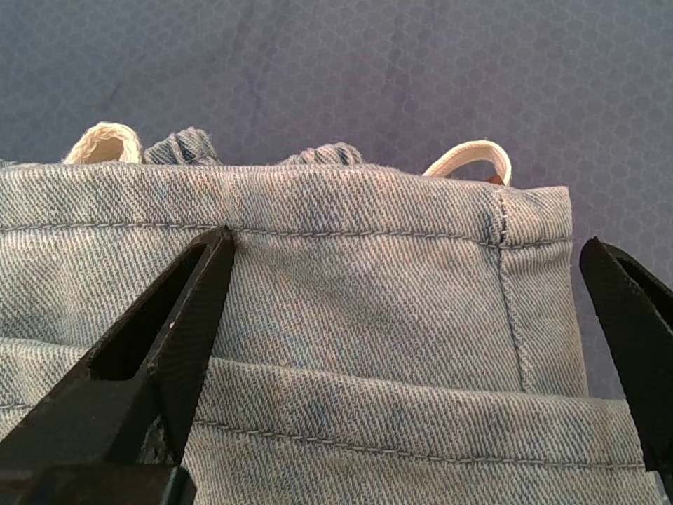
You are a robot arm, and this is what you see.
Q1. How much distance separates the camera from the hem at (353,203) in cm? Answer in JSON.
A1. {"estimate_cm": 10.5}

Q2. Which is nearer to us in this shot, pixel (67,128) or pixel (388,337)? Answer in JSON.
A2. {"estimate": "pixel (388,337)"}

Q3. Tell me how far it is between the hem at (353,203) and pixel (343,388). [cm] Answer in JSON.
A3. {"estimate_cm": 4.1}

